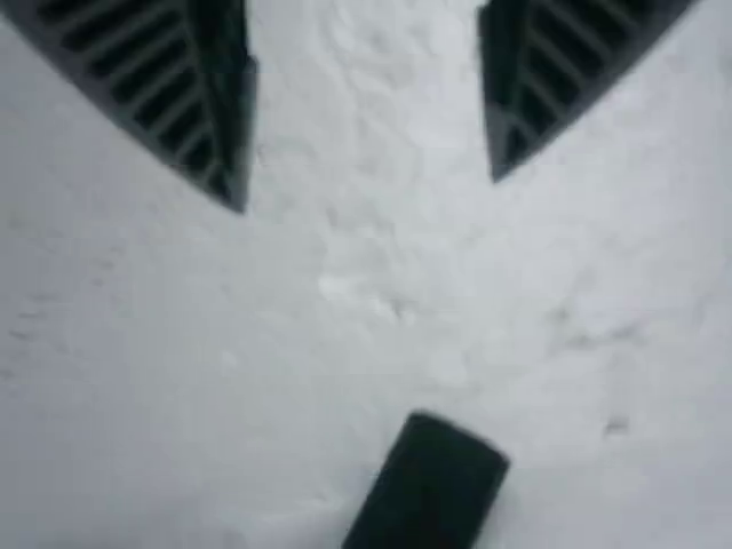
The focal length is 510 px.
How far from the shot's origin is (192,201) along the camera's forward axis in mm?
211

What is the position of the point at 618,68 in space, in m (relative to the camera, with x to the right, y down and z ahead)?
(0.031, -0.027, 0.067)

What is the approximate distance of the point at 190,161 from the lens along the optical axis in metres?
0.082

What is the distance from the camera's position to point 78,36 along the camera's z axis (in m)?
0.060

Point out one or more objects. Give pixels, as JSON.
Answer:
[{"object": "black sleeve", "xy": [426, 485]}]

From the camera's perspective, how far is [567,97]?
7.4 centimetres

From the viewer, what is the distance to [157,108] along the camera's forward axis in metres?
0.073

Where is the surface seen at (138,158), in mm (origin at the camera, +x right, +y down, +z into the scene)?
(-99, -48, 213)

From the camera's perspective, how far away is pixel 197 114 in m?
0.078

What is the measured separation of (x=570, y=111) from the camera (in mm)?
75

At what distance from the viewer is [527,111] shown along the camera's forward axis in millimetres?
79
